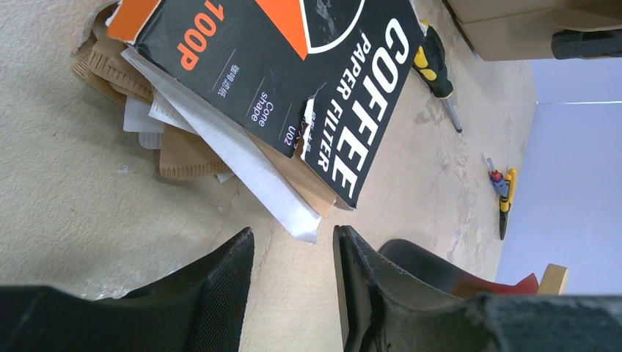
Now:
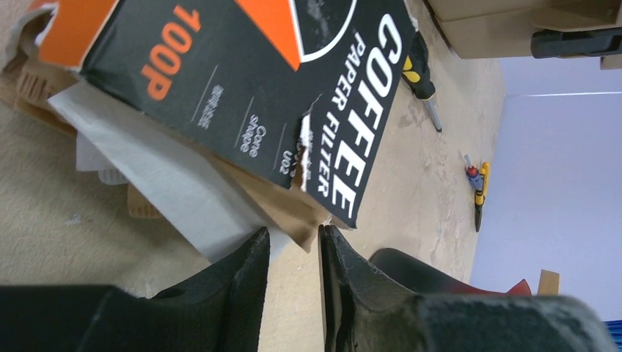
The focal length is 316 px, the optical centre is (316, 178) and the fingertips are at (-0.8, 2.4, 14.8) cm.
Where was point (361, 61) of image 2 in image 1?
[366, 58]
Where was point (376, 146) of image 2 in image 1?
[380, 136]
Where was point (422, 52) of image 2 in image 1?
[438, 50]
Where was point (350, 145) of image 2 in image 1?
[354, 132]
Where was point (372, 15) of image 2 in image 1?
[379, 18]
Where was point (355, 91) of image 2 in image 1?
[360, 84]
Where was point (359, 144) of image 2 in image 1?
[363, 133]
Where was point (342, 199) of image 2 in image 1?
[342, 179]
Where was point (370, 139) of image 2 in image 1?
[373, 129]
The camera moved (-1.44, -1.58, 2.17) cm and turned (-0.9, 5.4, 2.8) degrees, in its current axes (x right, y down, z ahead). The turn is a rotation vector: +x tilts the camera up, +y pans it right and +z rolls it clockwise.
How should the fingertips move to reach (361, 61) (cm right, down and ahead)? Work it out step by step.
Same point in image 1: (366, 58)
Lens distortion: small
Without the rotation = (366, 58) rotated by (0.9, -5.4, -2.8) degrees = (330, 52)
Disparity in x = 330 - 361 = -31 px
Pixels from centre = 330 - 316 = 14 px
Depth = (focal length * move right - pixels from centre * move ahead) / disparity = (316 * (-1.44) - 14 * 2.17) / (-31) = (-455.04 - 30.38) / (-31) = -485.42 / (-31) = 15.7 cm
Right of the camera = (x - centre x) * depth / focal length = (361 - 316) * 15.7 / 316 = 2.2 cm
Down from the camera = (y - centre y) * depth / focal length = (61 - 178) * 15.7 / 316 = -5.8 cm
From the fingertips = (right, down, depth) - fingertips = (2.2, -5.8, 15.7) - (-0.8, 2.4, 14.8) = (3.0, -8.2, 0.9) cm
Between the fingers? no
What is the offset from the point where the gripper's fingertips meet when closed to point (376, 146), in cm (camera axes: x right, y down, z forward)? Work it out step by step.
Same point in image 1: (380, 136)
Lens distortion: small
Without the rotation = (380, 136) rotated by (0.9, -5.4, -2.8) degrees = (347, 129)
Disparity in x = 347 - 376 = -29 px
Pixels from centre = 347 - 316 = 31 px
Depth = (focal length * move right - pixels from centre * move ahead) / disparity = (316 * (-1.44) - 31 * 2.17) / (-29) = (-455.04 - 67.27) / (-29) = -522.31 / (-29) = 18.0 cm
Right of the camera = (x - centre x) * depth / focal length = (376 - 316) * 18.0 / 316 = 3.4 cm
Down from the camera = (y - centre y) * depth / focal length = (146 - 178) * 18.0 / 316 = -1.8 cm
From the fingertips = (right, down, depth) - fingertips = (3.4, -1.8, 18.0) - (-0.8, 2.4, 14.8) = (4.2, -4.2, 3.2) cm
Between the fingers? no
